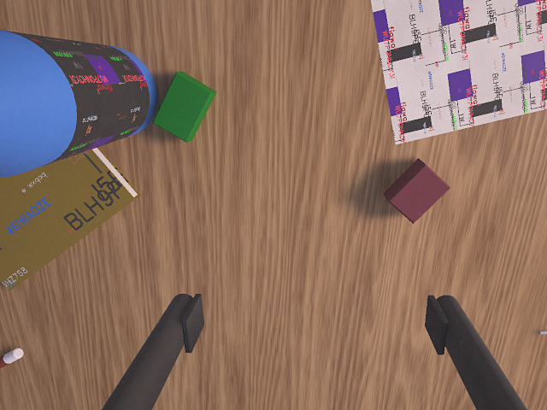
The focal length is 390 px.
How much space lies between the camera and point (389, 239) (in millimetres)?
314

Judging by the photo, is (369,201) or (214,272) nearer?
(369,201)

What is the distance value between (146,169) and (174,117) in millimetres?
55

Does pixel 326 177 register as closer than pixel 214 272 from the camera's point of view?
Yes

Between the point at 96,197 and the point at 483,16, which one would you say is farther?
the point at 96,197

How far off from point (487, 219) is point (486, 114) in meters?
0.084

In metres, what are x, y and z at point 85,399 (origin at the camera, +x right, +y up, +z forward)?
(-0.180, -0.188, 0.394)

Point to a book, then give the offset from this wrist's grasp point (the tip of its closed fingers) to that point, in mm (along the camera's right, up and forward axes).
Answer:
(29, 202), offset (-202, 41, 174)

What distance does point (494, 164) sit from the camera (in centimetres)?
28.7

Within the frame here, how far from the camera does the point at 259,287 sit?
0.339m

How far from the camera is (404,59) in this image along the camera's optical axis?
0.269 m

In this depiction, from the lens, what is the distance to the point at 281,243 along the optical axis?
323 millimetres

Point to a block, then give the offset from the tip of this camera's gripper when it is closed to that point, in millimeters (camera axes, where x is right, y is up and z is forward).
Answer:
[184,107], offset (-77, 107, 135)

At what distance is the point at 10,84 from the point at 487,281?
1.131ft

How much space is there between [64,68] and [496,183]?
0.962 feet

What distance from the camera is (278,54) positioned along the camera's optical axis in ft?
0.909

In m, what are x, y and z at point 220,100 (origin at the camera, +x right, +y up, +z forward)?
(-0.039, 0.077, 0.291)

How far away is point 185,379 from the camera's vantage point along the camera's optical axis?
14.84 inches

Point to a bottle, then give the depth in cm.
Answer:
(37, 99), 17.3 cm

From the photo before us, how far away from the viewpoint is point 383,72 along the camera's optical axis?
10.77 inches
